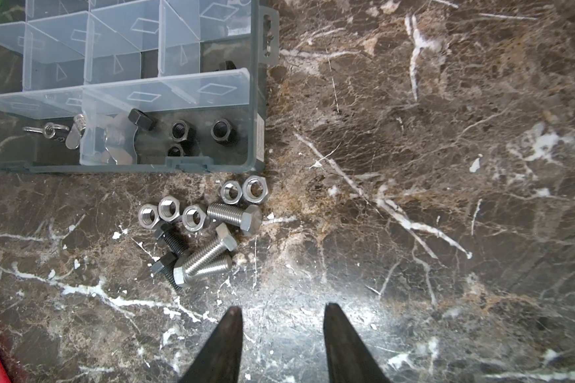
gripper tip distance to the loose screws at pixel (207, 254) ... 121 millimeters
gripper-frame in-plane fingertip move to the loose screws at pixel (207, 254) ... left: 65 millimeters and down: 48 millimeters
